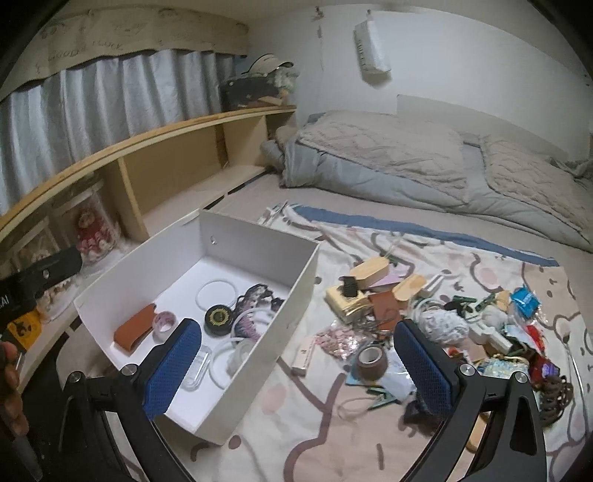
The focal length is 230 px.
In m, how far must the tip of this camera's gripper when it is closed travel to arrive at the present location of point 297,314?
0.204

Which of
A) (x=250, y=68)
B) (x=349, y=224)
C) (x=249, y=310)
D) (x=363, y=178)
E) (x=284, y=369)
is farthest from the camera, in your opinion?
(x=250, y=68)

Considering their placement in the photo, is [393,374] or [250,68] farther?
[250,68]

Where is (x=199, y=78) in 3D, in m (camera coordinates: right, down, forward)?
(-0.471, -0.833, 0.765)

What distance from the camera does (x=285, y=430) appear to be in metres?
0.214

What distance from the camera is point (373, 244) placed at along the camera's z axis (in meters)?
0.498

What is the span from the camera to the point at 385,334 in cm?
31.3

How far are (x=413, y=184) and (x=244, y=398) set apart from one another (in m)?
0.785

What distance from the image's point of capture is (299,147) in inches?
30.61

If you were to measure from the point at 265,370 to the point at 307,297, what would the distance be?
13.7 centimetres

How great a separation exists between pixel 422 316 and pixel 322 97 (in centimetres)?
117.2

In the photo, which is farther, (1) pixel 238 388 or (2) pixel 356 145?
(2) pixel 356 145

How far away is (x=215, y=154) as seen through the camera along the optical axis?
97.8 centimetres

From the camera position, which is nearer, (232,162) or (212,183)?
(212,183)

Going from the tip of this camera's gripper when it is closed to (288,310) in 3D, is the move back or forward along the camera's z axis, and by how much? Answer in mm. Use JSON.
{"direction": "forward", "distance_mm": 144}

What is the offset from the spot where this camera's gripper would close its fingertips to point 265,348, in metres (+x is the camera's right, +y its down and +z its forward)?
(-0.037, 0.063, 0.100)

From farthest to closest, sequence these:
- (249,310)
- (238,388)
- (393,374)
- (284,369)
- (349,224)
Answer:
(349,224) → (249,310) → (284,369) → (393,374) → (238,388)

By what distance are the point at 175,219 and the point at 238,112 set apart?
1.489 ft

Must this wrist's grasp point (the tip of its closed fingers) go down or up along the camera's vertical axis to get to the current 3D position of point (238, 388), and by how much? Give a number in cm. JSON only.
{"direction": "down", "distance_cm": 9.1}

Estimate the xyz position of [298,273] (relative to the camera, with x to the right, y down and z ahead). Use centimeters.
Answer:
(0.0, 3.0, 38.9)

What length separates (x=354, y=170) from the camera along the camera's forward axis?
2.468ft

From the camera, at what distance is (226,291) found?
399mm

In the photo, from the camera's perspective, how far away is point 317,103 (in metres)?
1.040

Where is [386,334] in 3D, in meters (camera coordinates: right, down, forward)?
(0.132, 0.119, 0.313)

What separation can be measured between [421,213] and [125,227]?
0.922m

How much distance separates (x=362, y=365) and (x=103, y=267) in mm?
625

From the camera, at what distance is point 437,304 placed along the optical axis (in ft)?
1.149
